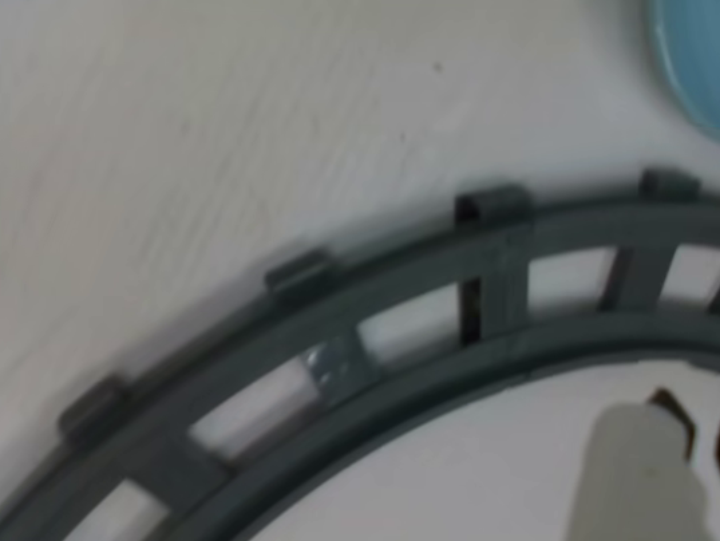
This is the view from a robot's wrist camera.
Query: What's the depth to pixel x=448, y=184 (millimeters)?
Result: 117
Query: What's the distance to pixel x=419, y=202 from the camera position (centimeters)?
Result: 11.6
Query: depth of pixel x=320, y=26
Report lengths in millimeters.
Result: 99
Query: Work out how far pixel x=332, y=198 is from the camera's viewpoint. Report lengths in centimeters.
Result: 11.0
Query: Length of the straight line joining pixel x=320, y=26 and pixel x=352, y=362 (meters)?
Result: 0.077
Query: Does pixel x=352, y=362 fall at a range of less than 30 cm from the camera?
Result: yep
